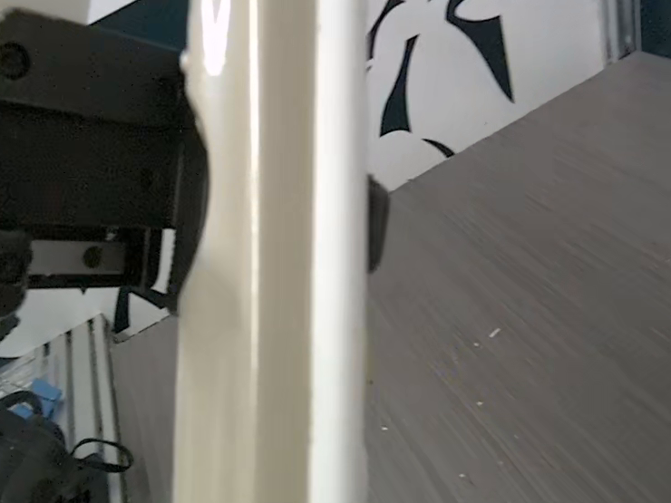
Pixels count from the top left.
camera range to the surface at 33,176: 14 cm
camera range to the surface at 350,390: 6 cm
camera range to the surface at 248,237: 6 cm
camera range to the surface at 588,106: 73 cm
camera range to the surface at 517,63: 81 cm
